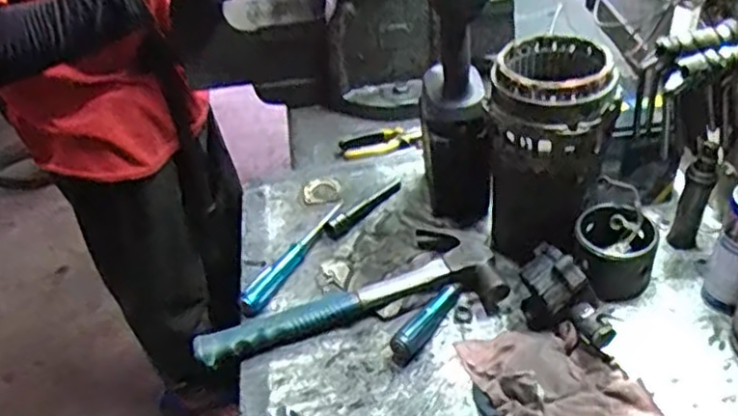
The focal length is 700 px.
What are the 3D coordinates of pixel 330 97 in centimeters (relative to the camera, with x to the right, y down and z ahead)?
(-6.1, -17.7, 114.1)

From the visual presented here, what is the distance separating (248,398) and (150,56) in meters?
0.588

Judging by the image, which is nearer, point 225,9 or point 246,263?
point 246,263

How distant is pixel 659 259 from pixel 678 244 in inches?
1.22

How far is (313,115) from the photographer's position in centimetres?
116.0

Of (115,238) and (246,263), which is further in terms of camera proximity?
(115,238)

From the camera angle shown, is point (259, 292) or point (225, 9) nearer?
point (259, 292)

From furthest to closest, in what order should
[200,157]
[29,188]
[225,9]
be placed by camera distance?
1. [29,188]
2. [200,157]
3. [225,9]

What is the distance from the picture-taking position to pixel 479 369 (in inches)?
27.38

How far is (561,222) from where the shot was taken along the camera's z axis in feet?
2.424

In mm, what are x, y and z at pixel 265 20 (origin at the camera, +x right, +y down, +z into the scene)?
(-155, -282, 1076)

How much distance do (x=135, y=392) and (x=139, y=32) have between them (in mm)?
1042

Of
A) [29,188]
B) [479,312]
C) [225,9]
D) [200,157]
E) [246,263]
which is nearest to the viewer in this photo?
[479,312]

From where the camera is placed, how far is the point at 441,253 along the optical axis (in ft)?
2.637

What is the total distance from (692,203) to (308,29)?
638mm

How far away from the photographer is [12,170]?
2.287m

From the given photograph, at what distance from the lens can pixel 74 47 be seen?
3.194 feet

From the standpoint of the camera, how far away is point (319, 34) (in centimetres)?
111.3

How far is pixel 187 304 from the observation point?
1.446 m

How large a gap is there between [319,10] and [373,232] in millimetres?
419

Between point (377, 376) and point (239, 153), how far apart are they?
1958mm

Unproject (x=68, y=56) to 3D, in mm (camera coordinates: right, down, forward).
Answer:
(-401, -203, 973)

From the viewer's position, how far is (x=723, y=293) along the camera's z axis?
2.310ft
